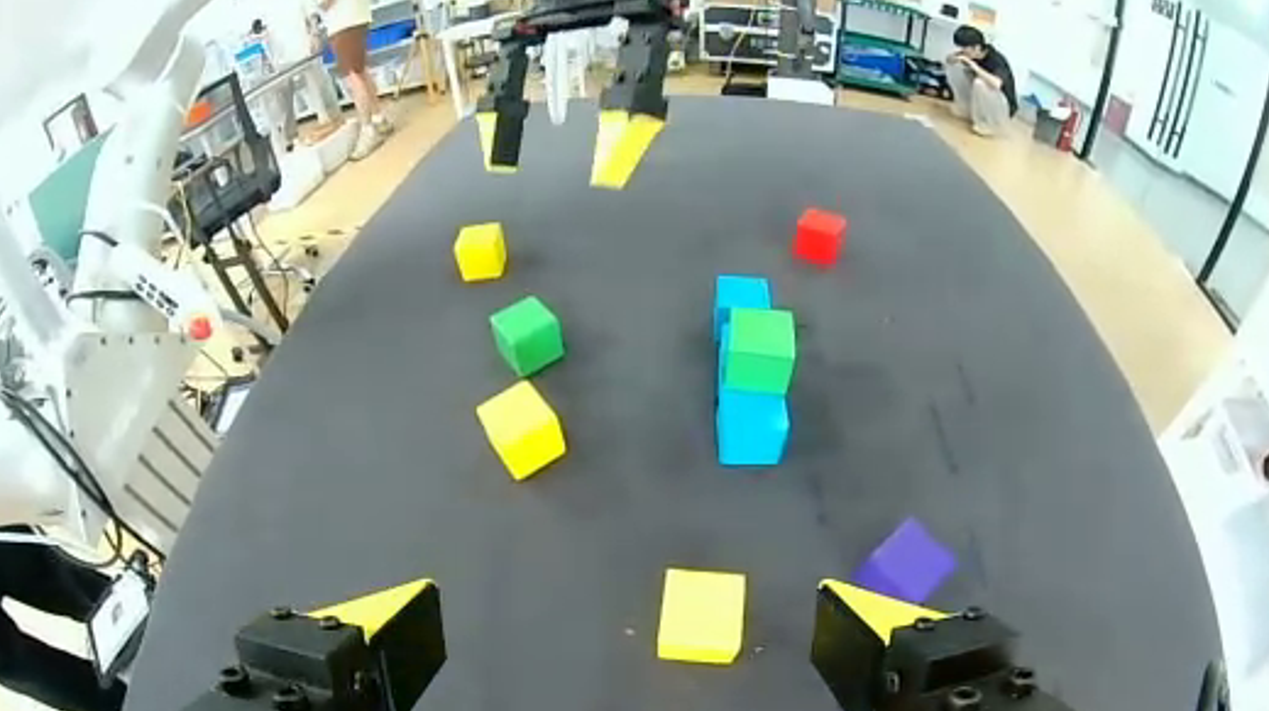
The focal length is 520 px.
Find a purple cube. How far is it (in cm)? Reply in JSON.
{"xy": [905, 570], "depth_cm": 18.3}
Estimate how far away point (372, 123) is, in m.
2.59
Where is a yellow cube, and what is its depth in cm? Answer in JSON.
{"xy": [519, 423], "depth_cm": 23.6}
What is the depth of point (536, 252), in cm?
38.0
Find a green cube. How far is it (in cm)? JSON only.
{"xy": [524, 328], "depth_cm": 28.2}
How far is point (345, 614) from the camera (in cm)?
7.7
